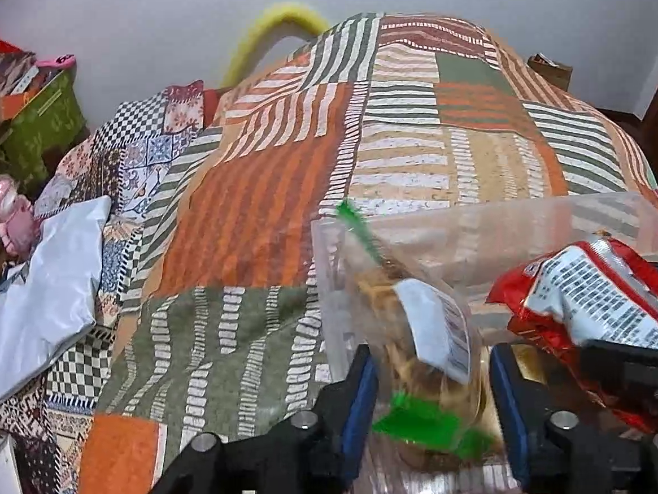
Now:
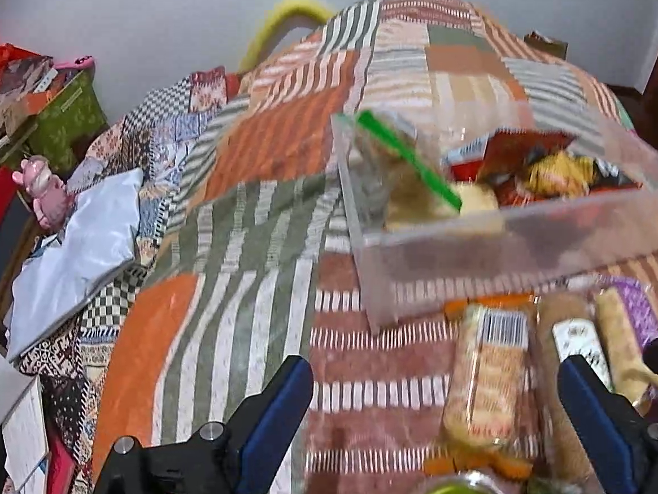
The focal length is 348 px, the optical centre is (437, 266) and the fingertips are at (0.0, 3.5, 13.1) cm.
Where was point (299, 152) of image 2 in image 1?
[270, 248]
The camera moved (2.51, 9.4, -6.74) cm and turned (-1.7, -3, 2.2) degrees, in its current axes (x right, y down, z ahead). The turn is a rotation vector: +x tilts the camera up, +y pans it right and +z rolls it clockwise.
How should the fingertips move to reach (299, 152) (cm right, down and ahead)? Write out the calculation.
Same point in image 1: (270, 248)
Lens distortion: too large to triangulate
Estimated depth ≈ 30.4 cm
Right of the camera ≈ -13.3 cm
Down from the camera ≈ -11.0 cm
Offset = (right, down, depth) - fingertips = (-13.3, -11.0, 30.4) - (0.0, 3.5, 13.1) = (-13.3, -14.5, 17.3) cm
Between the fingers? no
